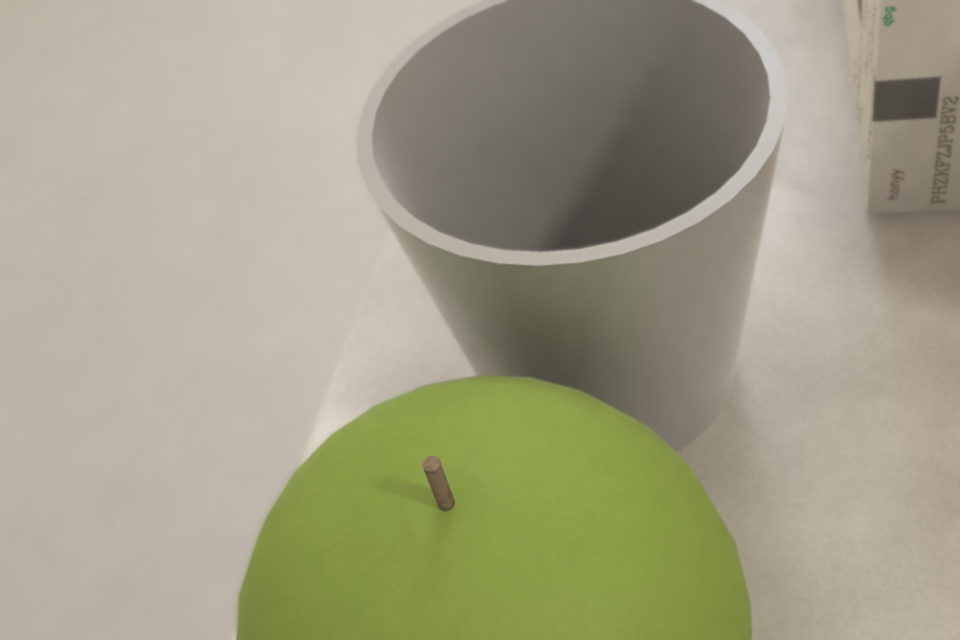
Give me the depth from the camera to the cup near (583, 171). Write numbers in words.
Eleven inches.

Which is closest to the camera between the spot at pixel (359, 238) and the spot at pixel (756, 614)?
The spot at pixel (756, 614).

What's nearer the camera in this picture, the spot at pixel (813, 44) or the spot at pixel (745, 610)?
The spot at pixel (745, 610).

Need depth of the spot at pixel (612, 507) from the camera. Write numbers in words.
Seven inches.

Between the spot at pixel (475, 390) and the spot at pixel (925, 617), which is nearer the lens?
The spot at pixel (475, 390).

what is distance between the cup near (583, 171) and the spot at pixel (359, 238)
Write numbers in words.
Forty-nine inches.

